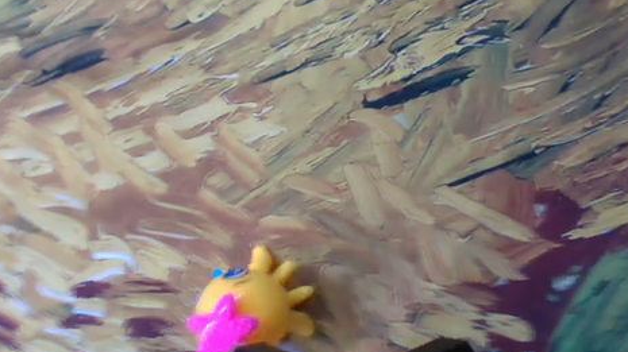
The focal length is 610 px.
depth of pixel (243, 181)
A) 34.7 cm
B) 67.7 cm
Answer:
A
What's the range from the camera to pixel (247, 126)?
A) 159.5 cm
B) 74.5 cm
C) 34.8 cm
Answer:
C
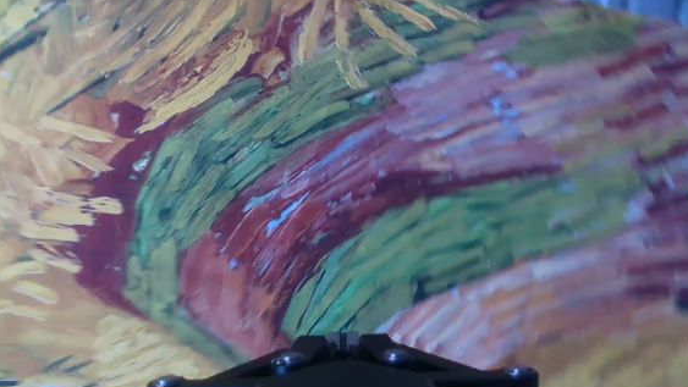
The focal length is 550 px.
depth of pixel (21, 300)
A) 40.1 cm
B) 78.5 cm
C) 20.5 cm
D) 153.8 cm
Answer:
A
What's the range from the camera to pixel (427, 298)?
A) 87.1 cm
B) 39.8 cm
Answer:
B
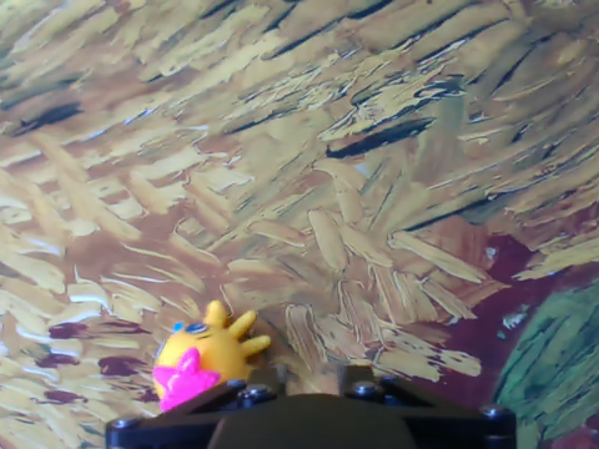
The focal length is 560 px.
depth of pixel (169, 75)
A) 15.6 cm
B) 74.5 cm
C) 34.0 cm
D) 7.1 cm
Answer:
C
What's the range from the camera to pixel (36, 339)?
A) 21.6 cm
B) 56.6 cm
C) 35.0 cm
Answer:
C
